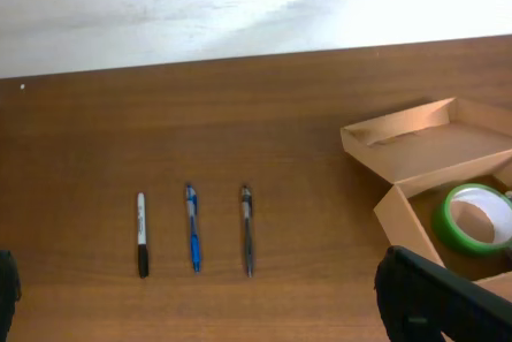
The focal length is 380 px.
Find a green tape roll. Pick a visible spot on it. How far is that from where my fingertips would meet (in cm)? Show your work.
Where the fingertips would meet: pixel (199, 267), depth ≈ 9.5 cm
Green tape roll: pixel (473, 194), depth ≈ 50.8 cm
Ahead = object depth - fingertip depth = 50.8 - 9.5 = 41.3 cm
Right of the fingertips ≈ 37.2 cm
Down from the fingertips ≈ 4.7 cm
Total distance = √(ahead² + right² + down²) = √(41.3² + 37.2² + 4.7²) = 55.8 cm
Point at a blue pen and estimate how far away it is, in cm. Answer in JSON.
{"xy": [192, 203], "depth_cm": 60.7}
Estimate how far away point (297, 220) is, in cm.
57.6
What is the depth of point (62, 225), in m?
0.62
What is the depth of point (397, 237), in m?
0.51
